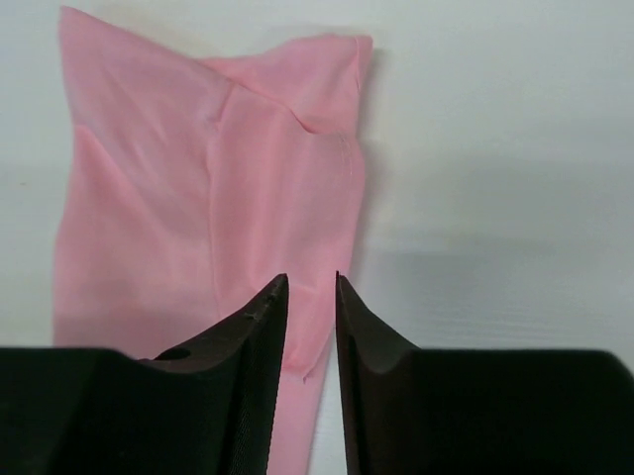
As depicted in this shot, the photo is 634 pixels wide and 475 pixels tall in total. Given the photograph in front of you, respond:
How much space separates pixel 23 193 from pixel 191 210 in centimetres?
11.7

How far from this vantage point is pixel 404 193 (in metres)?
0.24

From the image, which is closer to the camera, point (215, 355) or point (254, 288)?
point (215, 355)

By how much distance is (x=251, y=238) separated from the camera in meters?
0.24

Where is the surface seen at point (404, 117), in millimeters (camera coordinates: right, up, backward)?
(48, 71, -235)

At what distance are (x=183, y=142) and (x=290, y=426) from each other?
7.56 inches

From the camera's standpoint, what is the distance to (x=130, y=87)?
24.8 centimetres

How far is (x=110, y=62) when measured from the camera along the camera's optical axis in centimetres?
24.9

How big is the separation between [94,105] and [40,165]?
0.180 feet

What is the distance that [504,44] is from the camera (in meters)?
0.23

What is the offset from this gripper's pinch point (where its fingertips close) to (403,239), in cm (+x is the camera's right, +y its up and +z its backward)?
(5.3, 1.6, -8.8)

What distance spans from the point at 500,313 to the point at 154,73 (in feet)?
0.86

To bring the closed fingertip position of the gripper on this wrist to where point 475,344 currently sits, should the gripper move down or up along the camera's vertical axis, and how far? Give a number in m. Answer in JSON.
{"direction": "down", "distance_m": 0.048}

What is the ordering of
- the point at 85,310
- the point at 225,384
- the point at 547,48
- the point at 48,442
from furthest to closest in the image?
the point at 85,310
the point at 547,48
the point at 225,384
the point at 48,442

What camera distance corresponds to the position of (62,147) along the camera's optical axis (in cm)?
25.3

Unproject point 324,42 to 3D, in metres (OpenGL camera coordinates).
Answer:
(-0.001, 0.118, -0.237)

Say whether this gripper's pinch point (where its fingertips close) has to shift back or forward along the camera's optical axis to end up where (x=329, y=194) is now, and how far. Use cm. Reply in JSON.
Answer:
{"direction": "forward", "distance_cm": 8.5}

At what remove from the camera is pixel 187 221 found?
0.811 feet

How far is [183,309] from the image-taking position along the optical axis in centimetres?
24.8

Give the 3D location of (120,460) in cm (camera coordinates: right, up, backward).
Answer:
(-2.1, -2.3, -3.9)

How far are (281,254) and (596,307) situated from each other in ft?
0.63

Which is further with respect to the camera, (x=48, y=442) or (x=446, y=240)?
(x=446, y=240)

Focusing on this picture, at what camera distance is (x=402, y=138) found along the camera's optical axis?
0.774 feet

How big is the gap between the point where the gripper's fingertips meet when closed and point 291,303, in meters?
0.10

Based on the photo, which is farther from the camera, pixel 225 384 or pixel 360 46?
pixel 360 46

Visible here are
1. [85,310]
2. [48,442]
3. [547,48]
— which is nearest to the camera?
[48,442]

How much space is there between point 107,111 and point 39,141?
52mm
